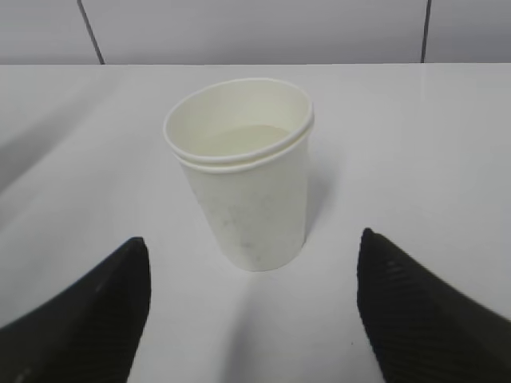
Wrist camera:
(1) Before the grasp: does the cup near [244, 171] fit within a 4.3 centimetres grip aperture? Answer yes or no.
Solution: No
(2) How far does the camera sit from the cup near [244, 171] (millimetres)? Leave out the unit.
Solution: 169
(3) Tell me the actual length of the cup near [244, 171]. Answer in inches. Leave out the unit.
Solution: 4.1
